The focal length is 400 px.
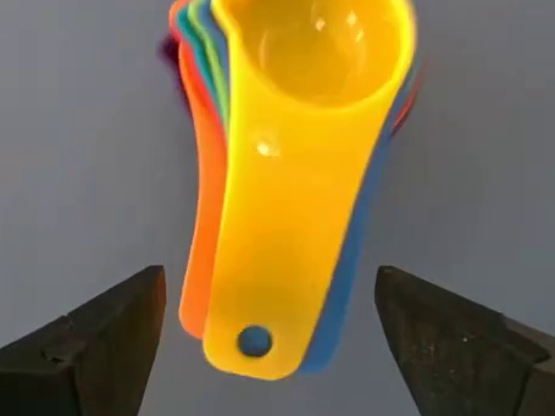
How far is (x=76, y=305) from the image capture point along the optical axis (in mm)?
172

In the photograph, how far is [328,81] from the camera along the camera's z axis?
114 mm

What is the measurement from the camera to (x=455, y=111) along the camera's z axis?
0.198m

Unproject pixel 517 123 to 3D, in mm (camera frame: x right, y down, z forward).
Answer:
(114, -40, 202)

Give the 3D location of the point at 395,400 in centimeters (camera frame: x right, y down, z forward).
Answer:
(5.3, 8.8, 18.4)

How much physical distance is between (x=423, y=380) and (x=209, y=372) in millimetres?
114

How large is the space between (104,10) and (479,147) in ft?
0.628

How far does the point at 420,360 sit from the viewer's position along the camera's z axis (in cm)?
8.8

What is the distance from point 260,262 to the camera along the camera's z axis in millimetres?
110

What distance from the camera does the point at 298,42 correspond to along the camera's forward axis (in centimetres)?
11.4

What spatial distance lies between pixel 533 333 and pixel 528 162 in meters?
0.155

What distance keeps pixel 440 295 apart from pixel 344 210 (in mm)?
32

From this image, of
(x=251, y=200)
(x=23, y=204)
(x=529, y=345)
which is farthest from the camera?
(x=23, y=204)

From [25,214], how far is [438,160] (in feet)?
0.638

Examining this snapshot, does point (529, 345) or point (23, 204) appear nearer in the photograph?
point (529, 345)

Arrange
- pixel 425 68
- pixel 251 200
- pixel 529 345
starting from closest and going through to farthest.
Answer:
pixel 529 345, pixel 251 200, pixel 425 68

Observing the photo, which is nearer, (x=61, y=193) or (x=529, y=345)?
(x=529, y=345)

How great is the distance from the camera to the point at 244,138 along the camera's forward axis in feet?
0.344

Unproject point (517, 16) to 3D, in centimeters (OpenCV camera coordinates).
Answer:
(11.6, -9.3, 20.5)

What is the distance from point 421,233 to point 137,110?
5.70 inches

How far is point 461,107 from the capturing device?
199 mm

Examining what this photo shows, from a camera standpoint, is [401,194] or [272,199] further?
[401,194]

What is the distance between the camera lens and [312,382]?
181 millimetres
